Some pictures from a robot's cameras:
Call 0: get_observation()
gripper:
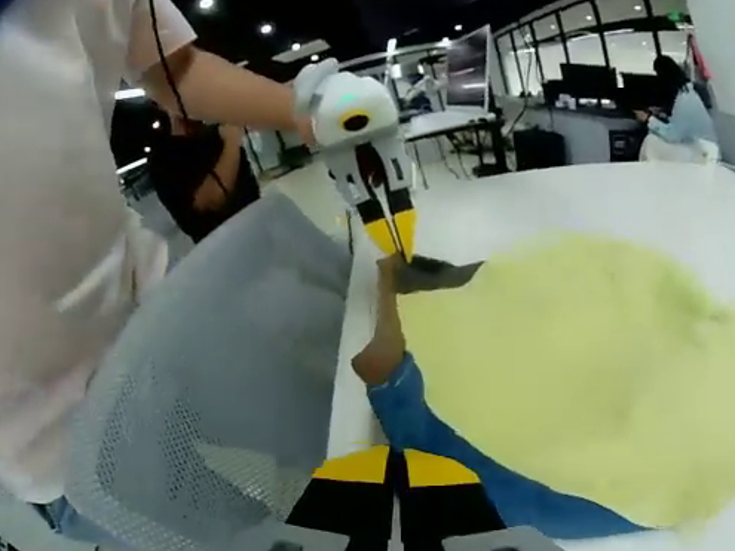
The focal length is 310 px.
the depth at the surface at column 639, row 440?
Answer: It's about 5 inches away.
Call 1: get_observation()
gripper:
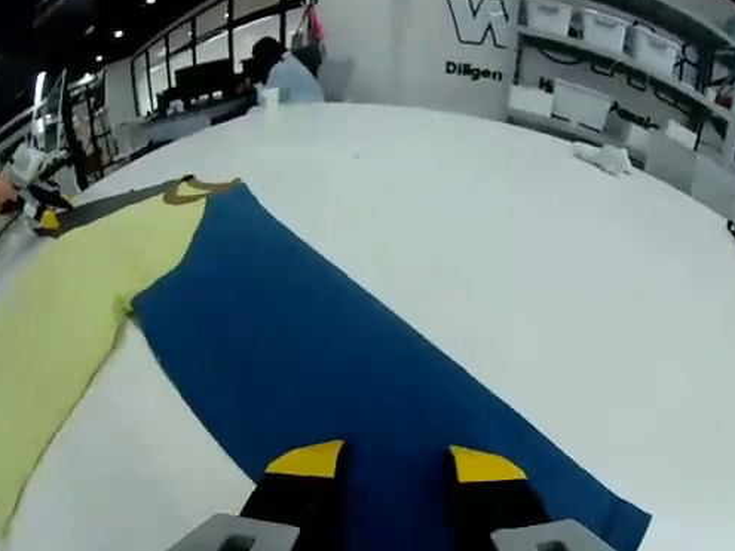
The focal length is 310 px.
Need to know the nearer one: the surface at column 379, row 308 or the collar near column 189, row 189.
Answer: The closer one is the surface at column 379, row 308.
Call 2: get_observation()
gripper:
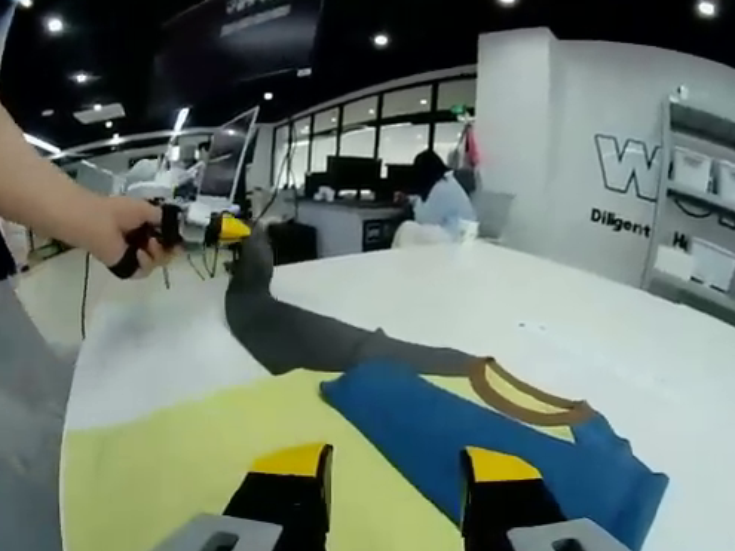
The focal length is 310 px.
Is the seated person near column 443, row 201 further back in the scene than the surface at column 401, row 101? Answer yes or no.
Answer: no
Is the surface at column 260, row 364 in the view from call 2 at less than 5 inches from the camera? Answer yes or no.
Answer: no
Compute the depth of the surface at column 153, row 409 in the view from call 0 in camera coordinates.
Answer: It's about 6 inches away.
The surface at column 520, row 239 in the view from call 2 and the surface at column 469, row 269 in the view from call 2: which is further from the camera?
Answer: The farther one is the surface at column 520, row 239 in the view from call 2.
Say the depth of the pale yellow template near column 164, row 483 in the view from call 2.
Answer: It's 6 inches away.
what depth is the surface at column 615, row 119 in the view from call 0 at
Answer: 55 inches or so.
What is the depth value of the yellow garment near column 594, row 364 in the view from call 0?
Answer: Roughly 7 inches from the viewpoint.
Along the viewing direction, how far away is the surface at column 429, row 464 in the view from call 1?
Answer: Estimated at 4 inches.
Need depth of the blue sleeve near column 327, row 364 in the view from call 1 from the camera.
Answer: It's about 6 inches away.
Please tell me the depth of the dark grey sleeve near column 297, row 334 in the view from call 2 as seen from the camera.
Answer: About 15 inches.
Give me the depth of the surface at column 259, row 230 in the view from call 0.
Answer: It's about 14 inches away.
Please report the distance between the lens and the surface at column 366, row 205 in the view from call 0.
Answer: It's 12 inches away.
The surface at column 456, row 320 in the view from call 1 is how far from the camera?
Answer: Its depth is about 7 inches.
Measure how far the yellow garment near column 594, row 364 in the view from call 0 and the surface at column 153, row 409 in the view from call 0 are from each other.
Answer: I get 12 inches.
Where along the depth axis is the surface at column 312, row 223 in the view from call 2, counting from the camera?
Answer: Estimated at 106 inches.
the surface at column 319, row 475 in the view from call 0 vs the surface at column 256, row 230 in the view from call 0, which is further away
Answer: The surface at column 256, row 230 in the view from call 0 lies farther out.
